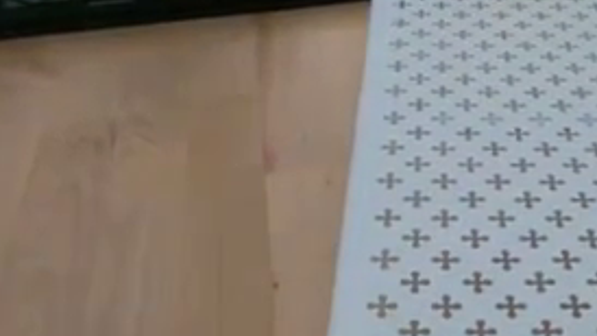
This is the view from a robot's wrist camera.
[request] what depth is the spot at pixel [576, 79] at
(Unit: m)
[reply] It's about 0.239 m away.
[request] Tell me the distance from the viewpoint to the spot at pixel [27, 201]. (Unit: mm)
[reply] It's 451 mm away.
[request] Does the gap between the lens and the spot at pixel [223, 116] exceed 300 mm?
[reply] yes
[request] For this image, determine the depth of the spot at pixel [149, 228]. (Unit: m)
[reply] That's 0.417 m.
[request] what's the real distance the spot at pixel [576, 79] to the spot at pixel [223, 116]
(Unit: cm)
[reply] The distance is about 29.5 cm.
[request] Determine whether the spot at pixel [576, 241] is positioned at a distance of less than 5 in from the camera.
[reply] no
